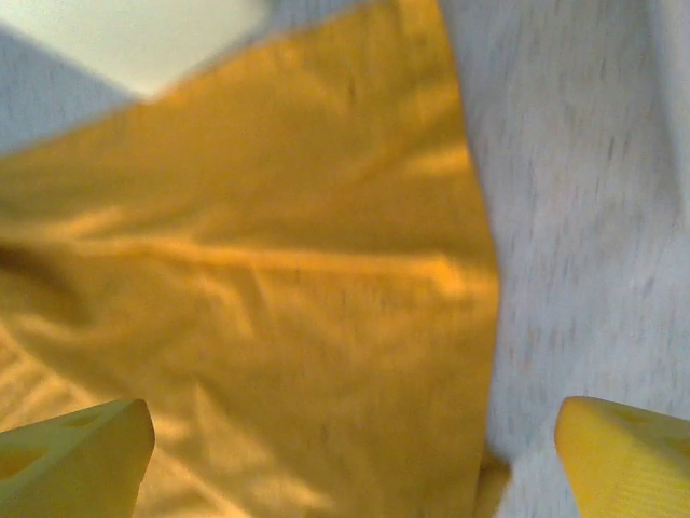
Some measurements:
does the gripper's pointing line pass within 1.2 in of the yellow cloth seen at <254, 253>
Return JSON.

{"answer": false}

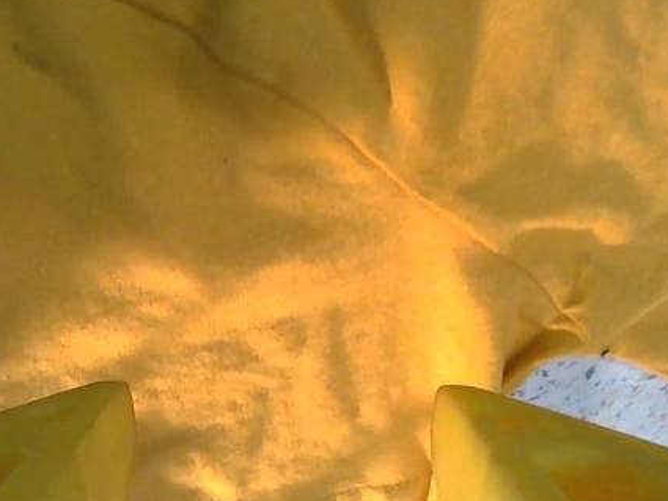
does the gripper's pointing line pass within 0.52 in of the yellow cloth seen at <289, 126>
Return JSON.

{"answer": false}

